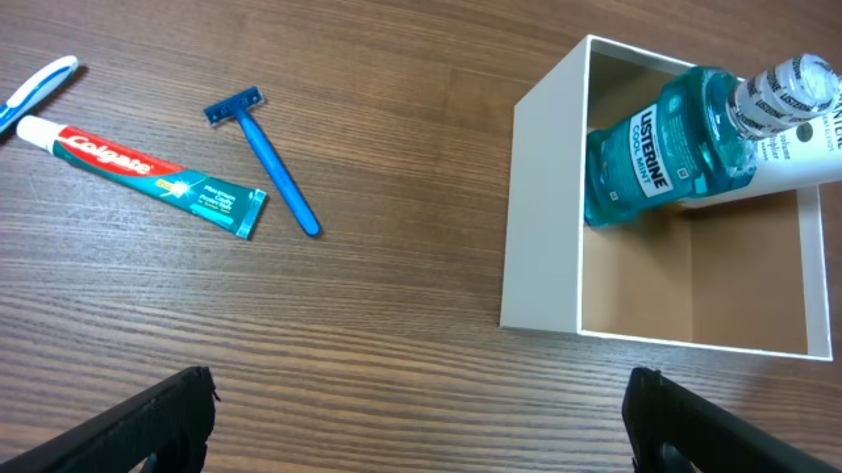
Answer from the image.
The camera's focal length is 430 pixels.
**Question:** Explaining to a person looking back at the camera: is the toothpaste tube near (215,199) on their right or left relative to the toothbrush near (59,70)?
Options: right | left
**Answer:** left

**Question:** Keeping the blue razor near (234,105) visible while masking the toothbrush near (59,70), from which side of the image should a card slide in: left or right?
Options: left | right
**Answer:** left

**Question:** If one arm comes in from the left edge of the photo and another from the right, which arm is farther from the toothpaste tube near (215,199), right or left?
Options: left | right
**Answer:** right

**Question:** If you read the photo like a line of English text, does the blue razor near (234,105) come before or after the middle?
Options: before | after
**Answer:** before

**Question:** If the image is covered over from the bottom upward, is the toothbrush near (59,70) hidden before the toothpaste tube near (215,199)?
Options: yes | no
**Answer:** no

